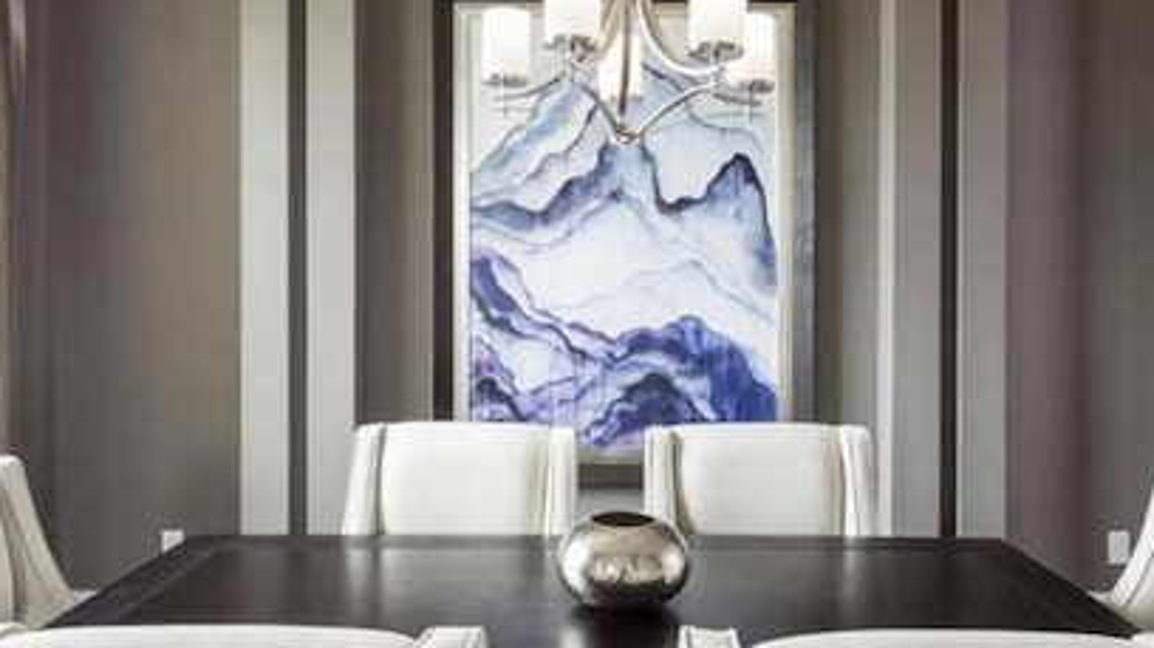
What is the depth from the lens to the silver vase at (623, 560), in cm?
217.8
